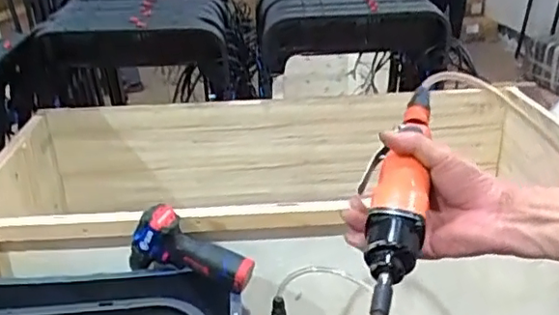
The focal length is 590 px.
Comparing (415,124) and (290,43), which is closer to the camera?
(415,124)

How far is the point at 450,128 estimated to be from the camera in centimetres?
168.5

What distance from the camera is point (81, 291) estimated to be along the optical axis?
3.259ft

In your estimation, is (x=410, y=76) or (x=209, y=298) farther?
(x=410, y=76)

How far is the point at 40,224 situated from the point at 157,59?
0.706 m

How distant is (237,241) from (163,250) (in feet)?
0.462

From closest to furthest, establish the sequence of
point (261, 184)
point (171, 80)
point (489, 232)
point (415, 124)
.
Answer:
point (489, 232) < point (415, 124) < point (261, 184) < point (171, 80)

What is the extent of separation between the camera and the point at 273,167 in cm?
168.4

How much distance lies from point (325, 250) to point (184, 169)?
69.4cm

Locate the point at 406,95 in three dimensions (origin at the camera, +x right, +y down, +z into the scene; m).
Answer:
(0.381, -0.186, 1.775)

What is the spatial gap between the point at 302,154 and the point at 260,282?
60.3 cm

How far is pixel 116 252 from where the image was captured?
1050 mm

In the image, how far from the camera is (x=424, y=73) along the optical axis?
5.734 feet

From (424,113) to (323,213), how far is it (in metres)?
0.449

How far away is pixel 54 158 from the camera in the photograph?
146.6cm

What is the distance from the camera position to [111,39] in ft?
5.045

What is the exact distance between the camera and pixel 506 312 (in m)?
1.185

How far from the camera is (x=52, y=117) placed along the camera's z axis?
1547mm

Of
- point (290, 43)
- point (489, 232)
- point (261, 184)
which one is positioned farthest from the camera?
point (261, 184)

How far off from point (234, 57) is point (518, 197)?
125.1 cm

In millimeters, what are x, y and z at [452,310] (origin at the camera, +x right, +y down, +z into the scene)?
(343, 304, 1162)

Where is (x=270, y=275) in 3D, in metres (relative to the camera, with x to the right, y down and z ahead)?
(-0.016, 0.219, 1.092)

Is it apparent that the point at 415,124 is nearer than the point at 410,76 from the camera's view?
Yes
